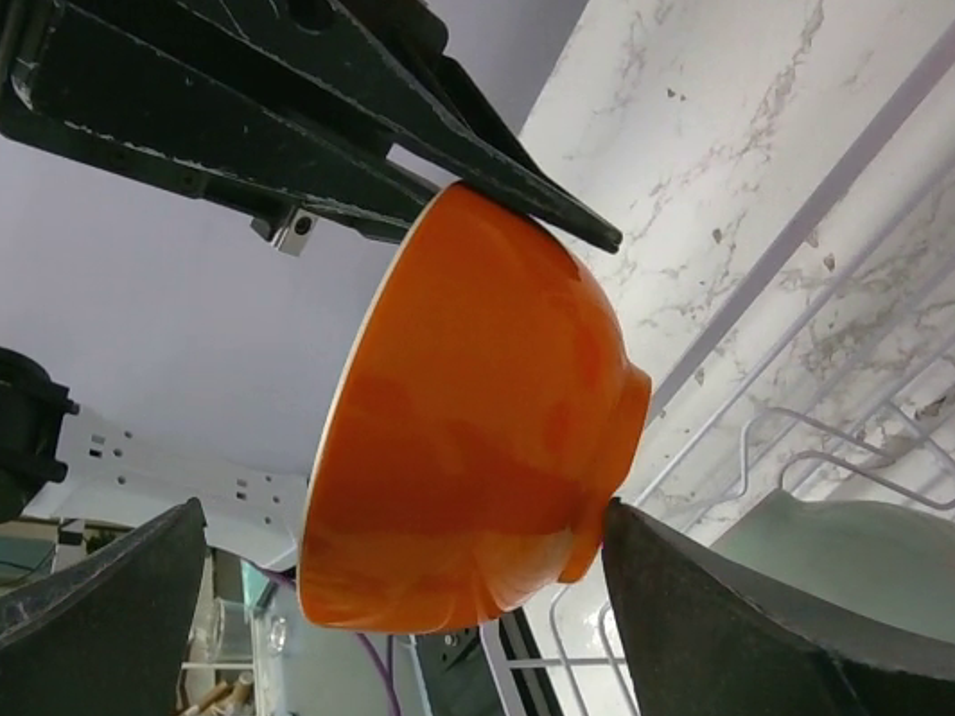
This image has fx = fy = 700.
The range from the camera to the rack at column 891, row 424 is 30.8 cm.
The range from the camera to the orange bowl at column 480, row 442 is 13.5 cm.
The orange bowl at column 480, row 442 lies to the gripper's right.
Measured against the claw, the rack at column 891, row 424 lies right.
